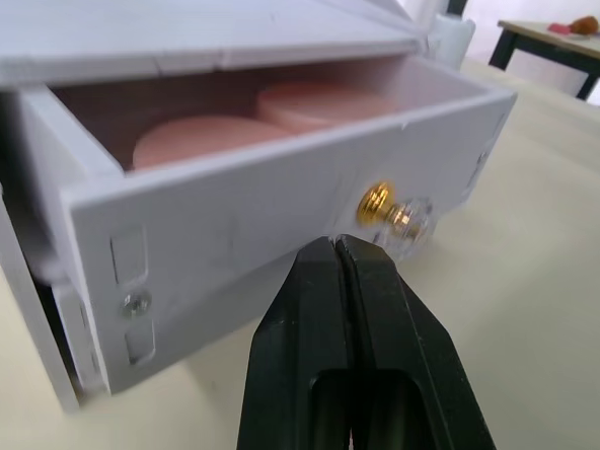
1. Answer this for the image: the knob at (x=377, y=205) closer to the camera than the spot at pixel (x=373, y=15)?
yes
